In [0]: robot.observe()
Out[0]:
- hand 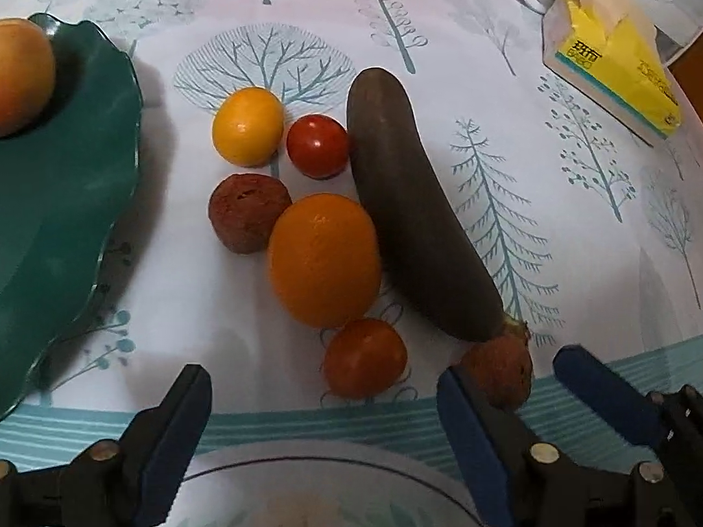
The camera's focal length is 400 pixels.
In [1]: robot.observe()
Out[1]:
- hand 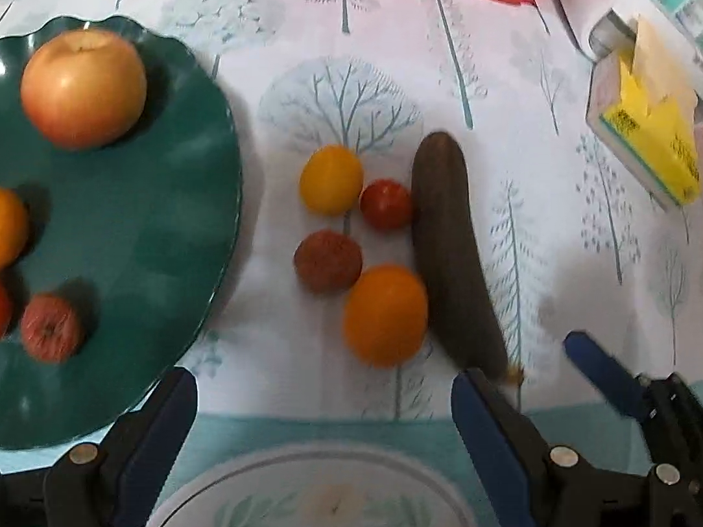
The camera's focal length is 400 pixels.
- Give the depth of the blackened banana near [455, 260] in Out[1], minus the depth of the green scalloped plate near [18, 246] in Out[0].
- 4.8cm
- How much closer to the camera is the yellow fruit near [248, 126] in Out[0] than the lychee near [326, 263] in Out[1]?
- 2.6cm
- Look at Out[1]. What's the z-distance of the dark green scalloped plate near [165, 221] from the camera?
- 18.4cm
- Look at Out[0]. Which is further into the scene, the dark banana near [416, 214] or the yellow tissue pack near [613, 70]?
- the yellow tissue pack
